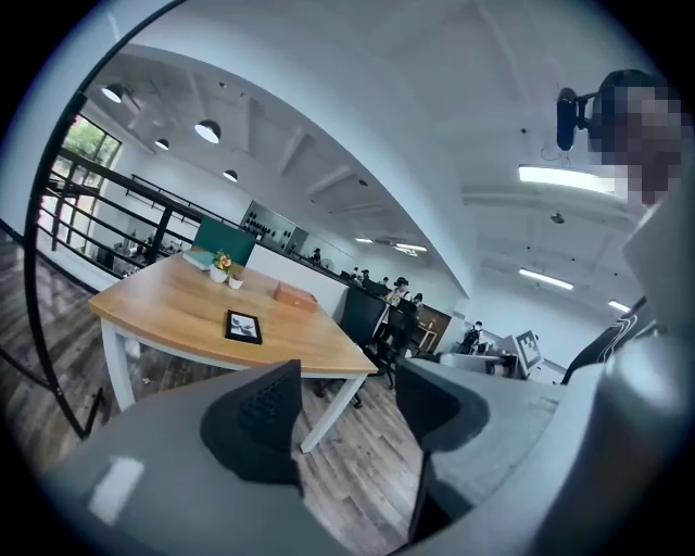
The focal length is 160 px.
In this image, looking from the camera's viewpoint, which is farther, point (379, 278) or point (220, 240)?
point (379, 278)

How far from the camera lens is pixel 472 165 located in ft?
6.349

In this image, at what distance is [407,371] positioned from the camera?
0.247 feet

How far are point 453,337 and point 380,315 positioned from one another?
12.126ft

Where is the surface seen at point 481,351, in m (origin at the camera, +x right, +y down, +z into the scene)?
(0.220, 0.120, 0.216)

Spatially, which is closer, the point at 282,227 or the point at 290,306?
the point at 290,306

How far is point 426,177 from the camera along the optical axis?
6.732 feet

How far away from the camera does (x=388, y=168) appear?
1.668m

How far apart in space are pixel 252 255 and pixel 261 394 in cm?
132.4

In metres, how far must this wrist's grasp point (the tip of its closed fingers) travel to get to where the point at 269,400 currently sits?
0.067

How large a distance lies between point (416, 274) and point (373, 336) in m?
4.285

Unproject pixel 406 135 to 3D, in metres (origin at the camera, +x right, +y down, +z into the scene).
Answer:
(0.755, -1.903, 1.677)

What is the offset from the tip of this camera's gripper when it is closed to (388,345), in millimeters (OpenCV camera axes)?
(463, 751, 1765)

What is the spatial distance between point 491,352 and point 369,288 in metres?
1.590

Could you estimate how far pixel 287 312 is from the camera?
2.616ft

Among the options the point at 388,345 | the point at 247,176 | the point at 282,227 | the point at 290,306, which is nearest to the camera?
the point at 290,306

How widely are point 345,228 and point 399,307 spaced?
190.82 inches

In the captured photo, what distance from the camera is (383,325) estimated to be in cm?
204.4

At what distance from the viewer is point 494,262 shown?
3590mm

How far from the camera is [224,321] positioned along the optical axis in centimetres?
44.6

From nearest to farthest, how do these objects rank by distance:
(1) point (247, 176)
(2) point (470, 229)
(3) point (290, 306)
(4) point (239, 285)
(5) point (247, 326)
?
(5) point (247, 326), (4) point (239, 285), (3) point (290, 306), (2) point (470, 229), (1) point (247, 176)

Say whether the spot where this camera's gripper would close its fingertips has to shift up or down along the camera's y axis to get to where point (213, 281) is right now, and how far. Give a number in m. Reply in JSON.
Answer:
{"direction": "up", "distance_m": 0.043}

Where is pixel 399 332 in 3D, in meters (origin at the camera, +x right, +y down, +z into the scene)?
(0.637, 0.683, 1.992)

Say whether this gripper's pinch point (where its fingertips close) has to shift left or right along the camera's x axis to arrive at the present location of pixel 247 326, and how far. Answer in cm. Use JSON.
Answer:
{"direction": "left", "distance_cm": 35.0}

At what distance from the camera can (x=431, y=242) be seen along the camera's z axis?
2.390m

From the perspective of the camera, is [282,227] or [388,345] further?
[282,227]

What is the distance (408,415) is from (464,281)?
4.404 metres
